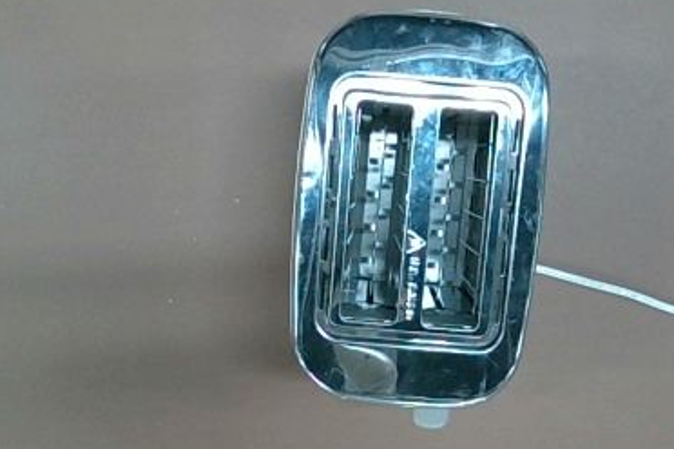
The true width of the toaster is 15.8 cm.
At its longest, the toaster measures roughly 24.7 cm.
